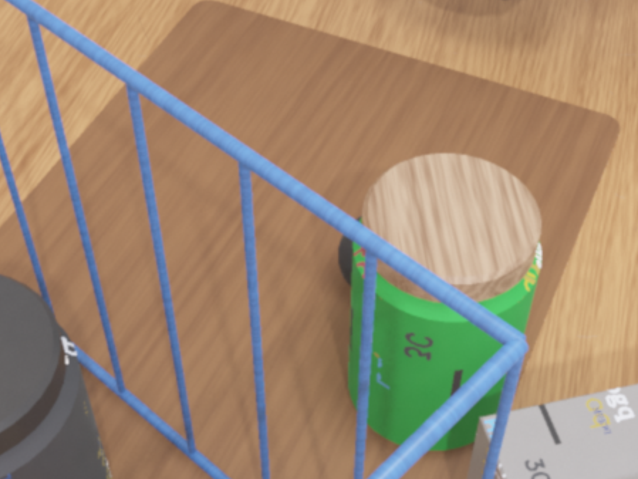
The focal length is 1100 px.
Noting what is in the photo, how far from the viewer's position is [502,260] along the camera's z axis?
39.4 centimetres

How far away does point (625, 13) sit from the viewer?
0.688 metres

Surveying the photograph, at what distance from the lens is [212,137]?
0.298 metres

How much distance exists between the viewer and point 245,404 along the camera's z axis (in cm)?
49.1

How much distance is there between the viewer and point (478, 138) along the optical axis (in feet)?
1.996

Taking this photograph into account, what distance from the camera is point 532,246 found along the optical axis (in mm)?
400

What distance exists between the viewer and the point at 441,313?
400 mm

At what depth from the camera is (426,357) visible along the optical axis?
1.372 ft

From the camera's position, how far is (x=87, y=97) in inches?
24.86
